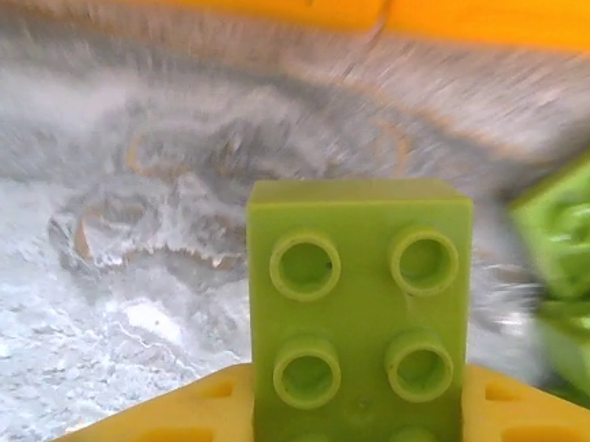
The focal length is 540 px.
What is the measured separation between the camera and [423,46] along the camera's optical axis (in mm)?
150

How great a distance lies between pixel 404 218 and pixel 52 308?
11.6cm

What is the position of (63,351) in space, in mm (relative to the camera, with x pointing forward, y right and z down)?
(154, -63, 36)

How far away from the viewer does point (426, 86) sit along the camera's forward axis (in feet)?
0.497

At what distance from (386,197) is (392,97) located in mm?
85

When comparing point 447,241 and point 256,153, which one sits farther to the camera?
point 256,153

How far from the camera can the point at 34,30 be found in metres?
0.143

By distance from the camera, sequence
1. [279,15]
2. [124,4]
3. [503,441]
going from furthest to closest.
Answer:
[124,4], [279,15], [503,441]

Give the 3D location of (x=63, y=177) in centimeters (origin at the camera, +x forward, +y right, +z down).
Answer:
(14.8, -6.1, -1.2)

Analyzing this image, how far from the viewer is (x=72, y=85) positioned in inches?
5.73

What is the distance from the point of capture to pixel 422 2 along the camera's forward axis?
112 mm

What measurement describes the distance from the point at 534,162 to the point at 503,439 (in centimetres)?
11.1

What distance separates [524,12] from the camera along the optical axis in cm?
11.5

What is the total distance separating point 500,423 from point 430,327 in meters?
0.015

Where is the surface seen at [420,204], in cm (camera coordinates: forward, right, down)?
(7.2, 1.7, -0.2)

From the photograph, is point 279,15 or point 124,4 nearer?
point 279,15

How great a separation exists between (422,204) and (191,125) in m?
0.092

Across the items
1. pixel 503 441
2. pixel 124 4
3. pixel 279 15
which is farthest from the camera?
pixel 124 4

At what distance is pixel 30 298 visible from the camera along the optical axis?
152mm

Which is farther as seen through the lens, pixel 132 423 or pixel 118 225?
pixel 118 225

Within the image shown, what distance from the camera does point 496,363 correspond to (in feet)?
0.537

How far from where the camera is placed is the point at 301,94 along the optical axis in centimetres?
14.9
